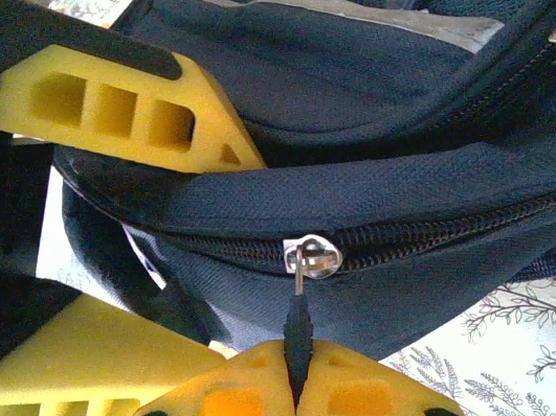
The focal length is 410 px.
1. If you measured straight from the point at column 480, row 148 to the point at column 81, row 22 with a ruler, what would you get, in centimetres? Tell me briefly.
Estimated: 8.8 cm.
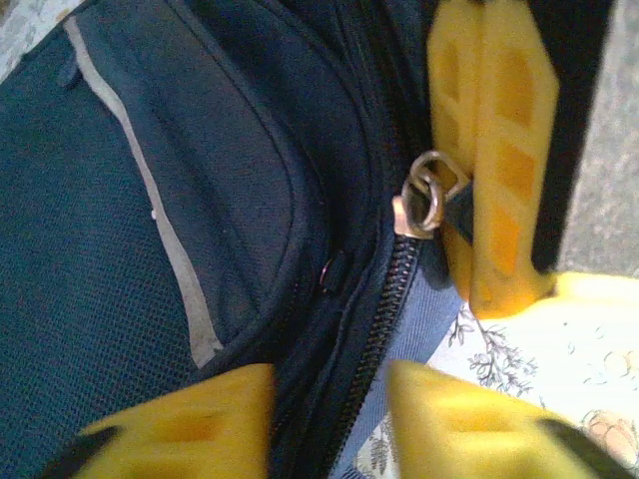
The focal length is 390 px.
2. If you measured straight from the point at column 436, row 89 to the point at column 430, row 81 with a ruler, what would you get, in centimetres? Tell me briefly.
Estimated: 0.4 cm.
